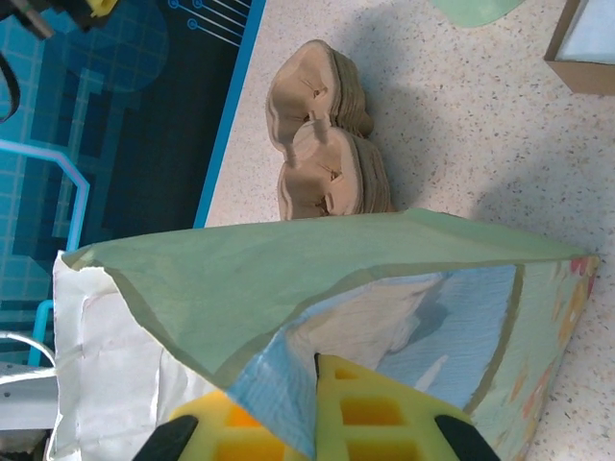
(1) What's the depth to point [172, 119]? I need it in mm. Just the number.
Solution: 716
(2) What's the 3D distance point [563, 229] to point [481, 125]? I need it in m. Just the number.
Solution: 0.111
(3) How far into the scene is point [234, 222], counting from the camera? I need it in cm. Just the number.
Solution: 64.7
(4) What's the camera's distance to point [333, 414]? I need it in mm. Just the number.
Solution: 63
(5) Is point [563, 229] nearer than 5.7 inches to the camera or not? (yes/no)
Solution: No.
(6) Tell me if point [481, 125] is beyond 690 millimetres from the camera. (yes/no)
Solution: No.
